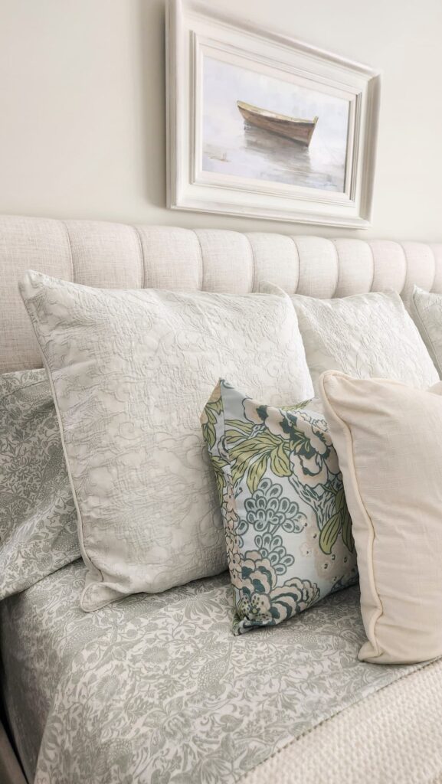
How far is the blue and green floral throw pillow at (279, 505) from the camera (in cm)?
72.1
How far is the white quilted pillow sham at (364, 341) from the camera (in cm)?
115.8
